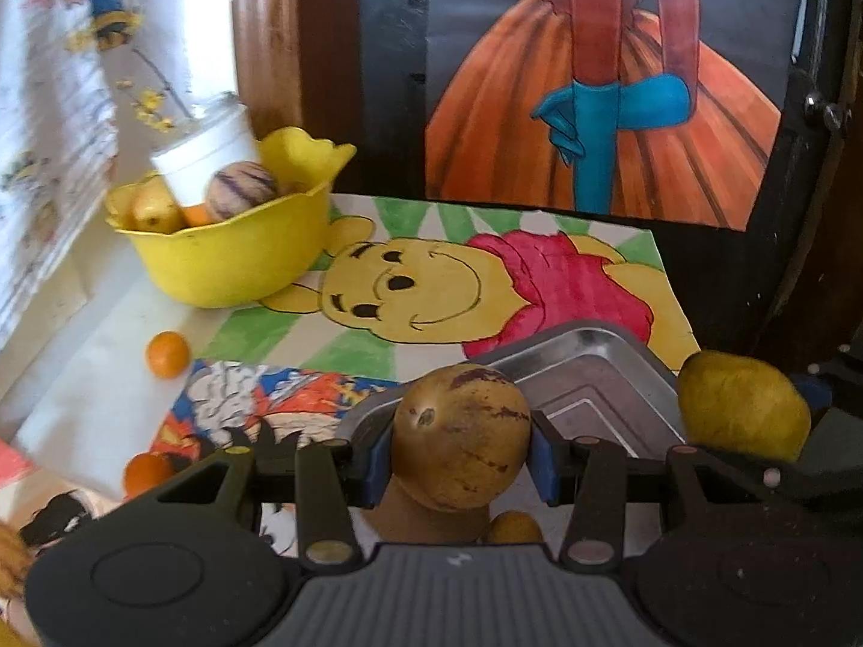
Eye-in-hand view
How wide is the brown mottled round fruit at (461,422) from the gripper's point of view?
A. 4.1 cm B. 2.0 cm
A
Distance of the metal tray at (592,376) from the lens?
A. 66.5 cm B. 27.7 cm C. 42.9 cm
B
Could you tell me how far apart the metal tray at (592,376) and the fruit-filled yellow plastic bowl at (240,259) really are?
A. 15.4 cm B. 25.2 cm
B
